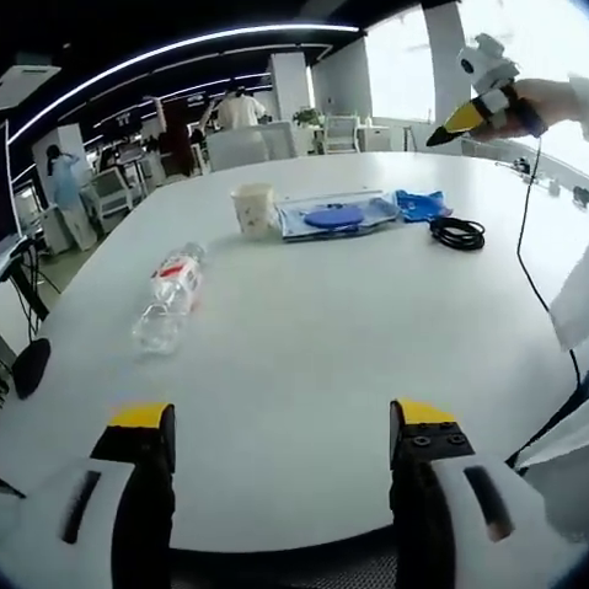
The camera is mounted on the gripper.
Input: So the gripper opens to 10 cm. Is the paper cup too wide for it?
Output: No
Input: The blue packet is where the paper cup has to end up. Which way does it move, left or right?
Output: right
